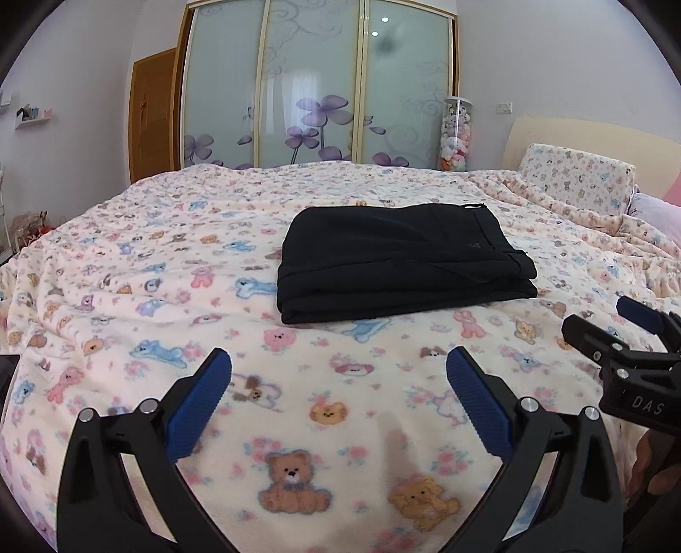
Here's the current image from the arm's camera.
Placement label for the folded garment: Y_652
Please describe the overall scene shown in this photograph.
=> The photograph shows a bedroom in which a folded black garment lies on a bed covered with a pale, animal-patterned blanket. Dark gripper fingers with blue pads extend into the foreground. Behind the bed are frosted sliding doors with a floral design, a brown door and pale walls.
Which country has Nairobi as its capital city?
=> Kenya
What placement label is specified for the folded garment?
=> Y_652
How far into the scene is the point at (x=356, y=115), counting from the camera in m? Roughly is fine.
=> 1.95 metres
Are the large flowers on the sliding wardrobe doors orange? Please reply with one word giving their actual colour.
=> Purple
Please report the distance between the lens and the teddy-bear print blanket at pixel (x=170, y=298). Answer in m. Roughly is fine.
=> 0.24 metres
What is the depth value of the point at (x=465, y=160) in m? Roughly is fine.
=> 1.92 metres
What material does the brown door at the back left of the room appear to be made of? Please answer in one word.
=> Wood
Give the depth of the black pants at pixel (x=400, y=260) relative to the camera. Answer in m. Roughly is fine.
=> 0.25 metres
